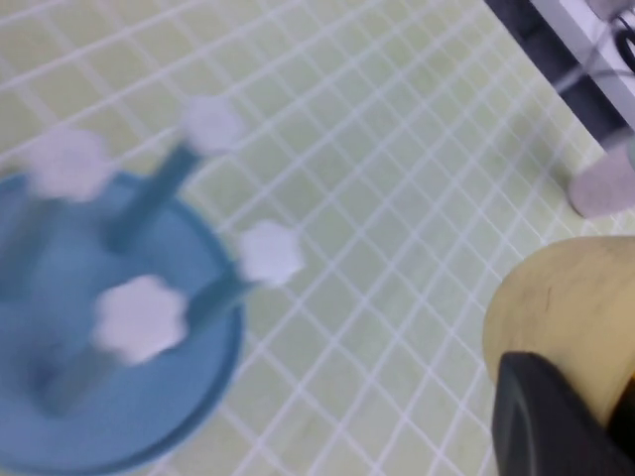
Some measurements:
From where this photo was taken, how far away is the spot at pixel 461,220? 20.0 inches
From where this photo was taken, how far away is the spot at pixel 469,242? 19.7 inches
From where this photo was taken, how far away is the spot at pixel 442,323? 17.5 inches
From where this photo was taken, how far away is the spot at pixel 511,116? 24.5 inches
From where this photo was taken, how far away is the spot at pixel 141,74? 15.2 inches
